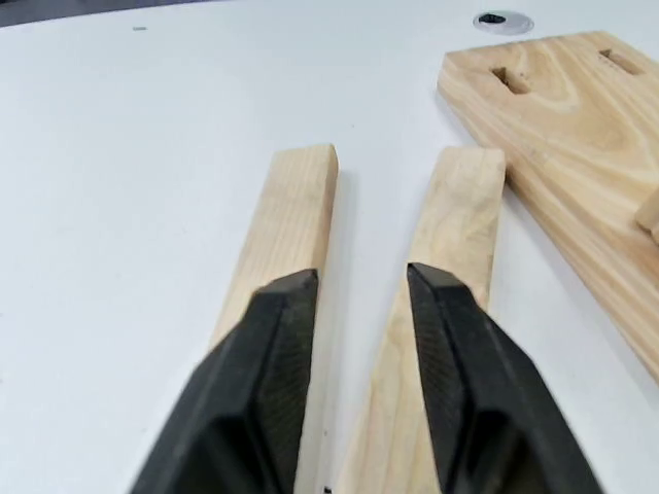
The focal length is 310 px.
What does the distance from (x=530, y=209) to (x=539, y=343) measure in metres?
0.080

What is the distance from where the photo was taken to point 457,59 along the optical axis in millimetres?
237

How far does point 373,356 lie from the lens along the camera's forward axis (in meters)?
0.140

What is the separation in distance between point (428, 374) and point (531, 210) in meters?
0.148

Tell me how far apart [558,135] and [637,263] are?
0.093 metres

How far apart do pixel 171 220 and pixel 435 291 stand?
18.2 centimetres

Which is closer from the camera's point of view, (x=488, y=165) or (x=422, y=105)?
(x=488, y=165)

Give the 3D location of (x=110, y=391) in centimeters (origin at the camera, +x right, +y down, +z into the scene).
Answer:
(-10.3, 5.7, 13.7)

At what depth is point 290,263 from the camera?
148 millimetres

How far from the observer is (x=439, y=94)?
256 millimetres

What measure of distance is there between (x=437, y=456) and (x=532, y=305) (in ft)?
0.368

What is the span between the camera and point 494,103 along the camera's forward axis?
0.676ft

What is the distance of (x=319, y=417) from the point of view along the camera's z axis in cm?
12.7

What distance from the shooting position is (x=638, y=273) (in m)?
0.130

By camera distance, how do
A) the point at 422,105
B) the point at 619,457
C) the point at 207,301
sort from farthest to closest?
the point at 422,105, the point at 207,301, the point at 619,457

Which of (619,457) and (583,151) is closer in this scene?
(619,457)

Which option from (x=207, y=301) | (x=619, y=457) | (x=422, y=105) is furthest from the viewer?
(x=422, y=105)

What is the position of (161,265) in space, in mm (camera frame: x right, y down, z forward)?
(-105, 1, 177)

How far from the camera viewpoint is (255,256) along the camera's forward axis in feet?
0.500

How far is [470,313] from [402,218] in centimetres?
12.8

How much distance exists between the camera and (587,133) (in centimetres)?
18.5

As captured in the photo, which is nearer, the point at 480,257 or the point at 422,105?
the point at 480,257

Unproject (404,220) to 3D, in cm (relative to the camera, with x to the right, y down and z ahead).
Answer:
(3.5, -2.5, 18.8)
